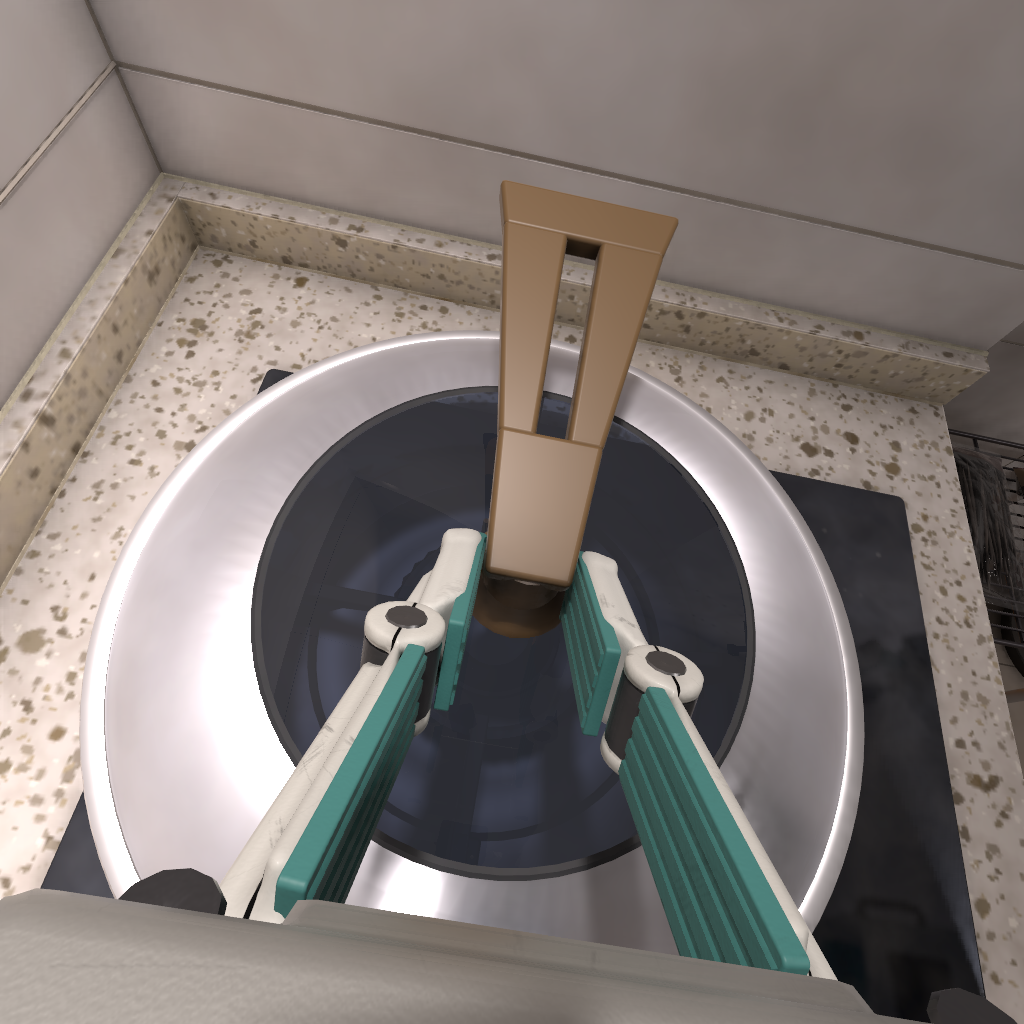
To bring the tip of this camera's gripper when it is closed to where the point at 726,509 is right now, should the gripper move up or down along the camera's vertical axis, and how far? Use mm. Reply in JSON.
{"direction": "up", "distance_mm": 27}

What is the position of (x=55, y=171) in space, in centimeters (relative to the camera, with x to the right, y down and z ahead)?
(-23.5, -17.5, 30.1)

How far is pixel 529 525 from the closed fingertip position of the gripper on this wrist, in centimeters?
2.2

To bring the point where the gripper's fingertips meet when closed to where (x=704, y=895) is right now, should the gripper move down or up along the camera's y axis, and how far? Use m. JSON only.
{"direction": "down", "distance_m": 0.030}

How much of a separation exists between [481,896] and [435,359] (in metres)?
0.208

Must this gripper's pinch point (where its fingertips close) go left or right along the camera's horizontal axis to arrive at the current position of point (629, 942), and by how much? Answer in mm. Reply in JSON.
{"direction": "right", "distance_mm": 32}

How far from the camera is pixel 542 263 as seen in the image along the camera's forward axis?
202mm

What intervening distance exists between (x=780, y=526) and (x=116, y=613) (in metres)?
0.278

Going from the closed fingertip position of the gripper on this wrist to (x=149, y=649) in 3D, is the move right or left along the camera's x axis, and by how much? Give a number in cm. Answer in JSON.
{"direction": "left", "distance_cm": 13.0}

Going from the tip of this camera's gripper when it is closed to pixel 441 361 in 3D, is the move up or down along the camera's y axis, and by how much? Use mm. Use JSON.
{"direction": "up", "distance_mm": 94}

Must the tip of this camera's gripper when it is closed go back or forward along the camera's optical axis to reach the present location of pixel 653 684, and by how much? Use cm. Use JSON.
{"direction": "back", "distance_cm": 5.1}

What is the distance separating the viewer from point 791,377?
0.430 metres

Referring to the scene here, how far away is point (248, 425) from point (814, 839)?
27.7 centimetres

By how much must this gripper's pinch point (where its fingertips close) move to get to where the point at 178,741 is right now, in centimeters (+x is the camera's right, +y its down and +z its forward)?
(-11.1, 4.8, 1.9)

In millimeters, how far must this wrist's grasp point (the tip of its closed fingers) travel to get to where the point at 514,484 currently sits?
35

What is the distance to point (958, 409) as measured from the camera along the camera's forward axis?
89.4cm

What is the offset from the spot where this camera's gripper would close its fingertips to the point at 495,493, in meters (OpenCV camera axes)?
(-0.009, -0.032, 0.006)

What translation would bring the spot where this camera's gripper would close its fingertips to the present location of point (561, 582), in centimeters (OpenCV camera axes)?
(1.1, -0.6, 0.0)

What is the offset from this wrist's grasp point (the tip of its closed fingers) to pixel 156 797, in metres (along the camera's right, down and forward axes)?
(-0.118, 0.066, 0.018)

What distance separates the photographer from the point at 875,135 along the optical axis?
29.8cm
